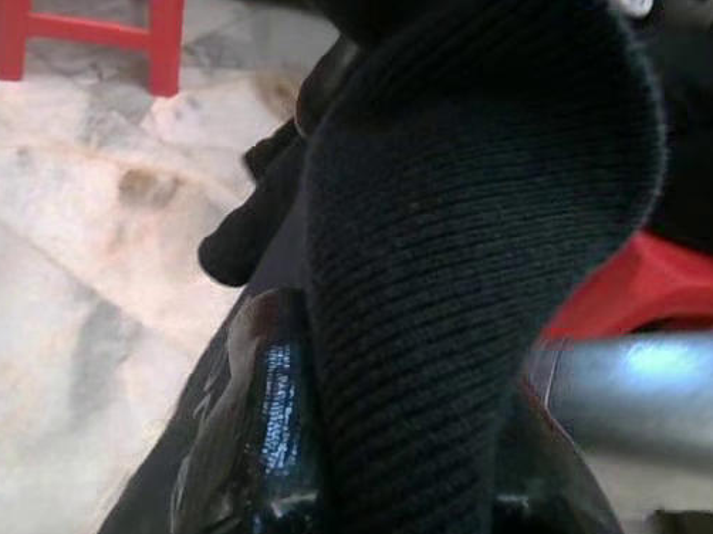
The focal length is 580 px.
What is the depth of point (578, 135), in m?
0.06
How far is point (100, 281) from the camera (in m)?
0.85
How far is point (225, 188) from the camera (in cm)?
102.7
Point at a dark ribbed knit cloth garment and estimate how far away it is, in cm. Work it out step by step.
Position in the image: (482, 164)
Endpoints: (307, 266), (633, 229)
Size in pixels = √((633 − 307)² + (266 − 229)²) = 328 px
True size ≈ 3.5 cm
Distance = focal length × true size / size in pixels = 580 × 3.5 / 328 = 6.2 cm
